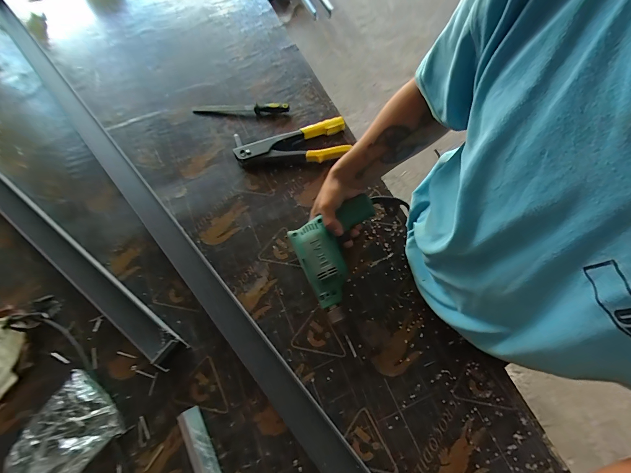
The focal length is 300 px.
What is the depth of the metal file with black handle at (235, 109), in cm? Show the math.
Edge pixels: (192, 112), (290, 108)
Physical size ≈ 22.4 cm
Size in pixels = √((290 - 192)² + (112 - 108)²) = 98 px
Depth = focal length × physical size / size in pixels = 300 × 22.4 / 98 = 68.6 cm
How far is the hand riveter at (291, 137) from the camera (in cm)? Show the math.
Edge pixels: (232, 149), (344, 130)
Physical size ≈ 23.9 cm
Size in pixels = √((344 - 232)² + (149 - 130)²) = 114 px
Depth = focal length × physical size / size in pixels = 300 × 23.9 / 114 = 62.9 cm
